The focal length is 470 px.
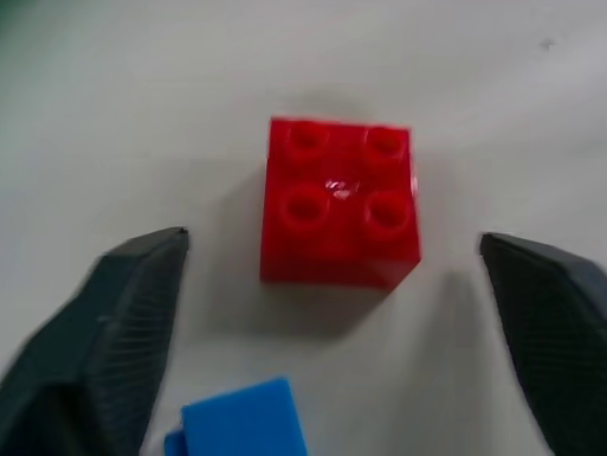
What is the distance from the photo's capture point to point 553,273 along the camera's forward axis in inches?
2.95

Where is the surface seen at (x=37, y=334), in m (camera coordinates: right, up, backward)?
(-0.036, -0.014, -0.062)

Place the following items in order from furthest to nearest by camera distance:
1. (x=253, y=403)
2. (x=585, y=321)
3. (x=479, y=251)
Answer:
(x=479, y=251) > (x=253, y=403) > (x=585, y=321)

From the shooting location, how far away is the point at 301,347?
0.358 feet

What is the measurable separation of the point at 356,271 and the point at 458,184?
0.044m

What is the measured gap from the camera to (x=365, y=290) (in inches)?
4.56

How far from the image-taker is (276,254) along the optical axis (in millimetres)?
97

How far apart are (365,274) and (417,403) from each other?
3.1 cm

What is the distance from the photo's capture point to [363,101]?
0.450 feet

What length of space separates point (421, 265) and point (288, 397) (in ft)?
0.162

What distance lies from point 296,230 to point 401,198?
2.3 centimetres

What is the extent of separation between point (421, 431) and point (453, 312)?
0.094 feet

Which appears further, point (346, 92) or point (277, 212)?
point (346, 92)

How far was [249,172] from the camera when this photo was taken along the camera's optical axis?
0.414 feet

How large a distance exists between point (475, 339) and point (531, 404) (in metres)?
0.030

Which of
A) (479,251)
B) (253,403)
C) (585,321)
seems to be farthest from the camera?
(479,251)

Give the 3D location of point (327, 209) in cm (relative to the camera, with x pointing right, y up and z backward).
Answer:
(0.5, 0.4, -9.7)

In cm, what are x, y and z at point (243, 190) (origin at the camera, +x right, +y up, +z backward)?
(-1.6, 1.0, -12.4)

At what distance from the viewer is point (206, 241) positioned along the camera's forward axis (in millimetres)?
118

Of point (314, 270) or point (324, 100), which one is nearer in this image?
point (314, 270)

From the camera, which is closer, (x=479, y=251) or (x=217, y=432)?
(x=217, y=432)

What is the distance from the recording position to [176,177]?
0.124 meters

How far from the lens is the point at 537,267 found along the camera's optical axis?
0.081 m
